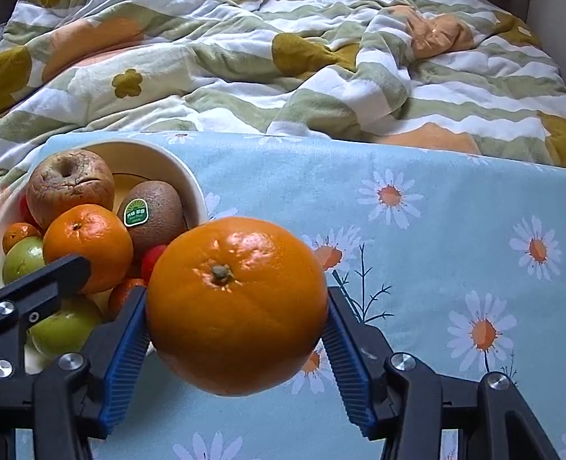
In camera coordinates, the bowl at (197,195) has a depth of 22.8 centimeters.
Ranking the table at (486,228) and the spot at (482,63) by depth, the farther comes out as the spot at (482,63).
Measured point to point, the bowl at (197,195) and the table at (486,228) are 22.9 centimeters apart.
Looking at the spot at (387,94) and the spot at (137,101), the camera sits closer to the spot at (387,94).
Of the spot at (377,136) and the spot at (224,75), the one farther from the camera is the spot at (224,75).
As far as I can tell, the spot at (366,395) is 7.3 centimeters from the camera.
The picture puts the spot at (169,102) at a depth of 59.1 centimeters.
